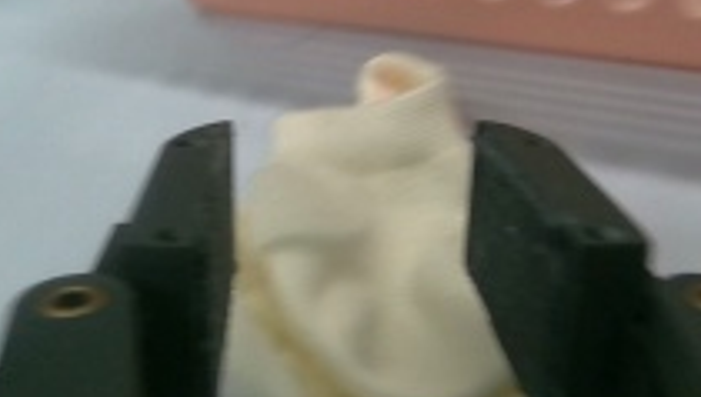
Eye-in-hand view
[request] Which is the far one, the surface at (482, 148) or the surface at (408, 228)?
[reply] surface at (408, 228)
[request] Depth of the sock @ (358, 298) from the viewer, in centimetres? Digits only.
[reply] 12.6
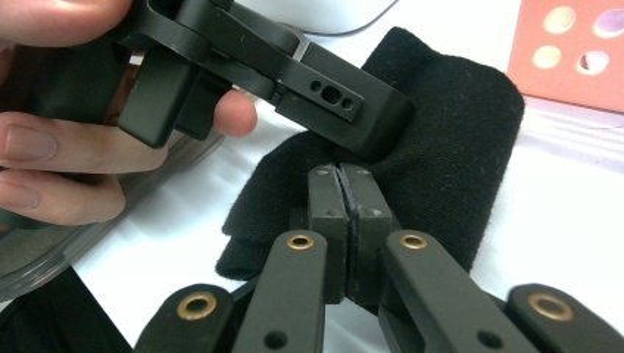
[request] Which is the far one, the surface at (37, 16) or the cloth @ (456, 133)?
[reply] cloth @ (456, 133)
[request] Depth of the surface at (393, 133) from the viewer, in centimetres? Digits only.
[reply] 10.7
